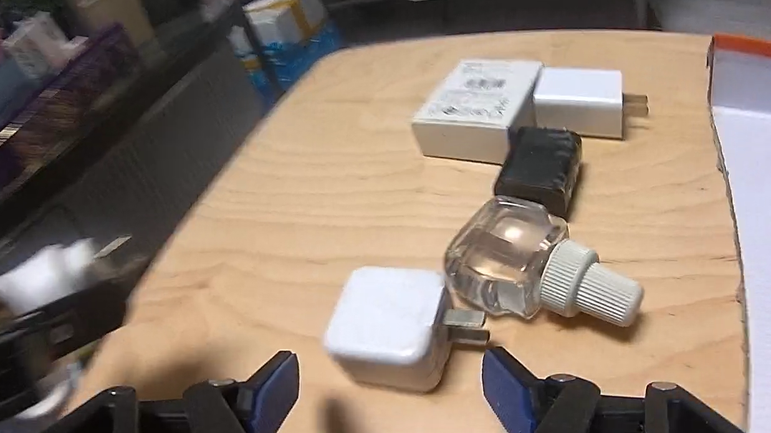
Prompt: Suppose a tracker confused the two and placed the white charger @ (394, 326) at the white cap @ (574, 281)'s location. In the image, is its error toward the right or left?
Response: right

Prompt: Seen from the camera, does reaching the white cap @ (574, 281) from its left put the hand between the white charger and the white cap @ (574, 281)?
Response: yes

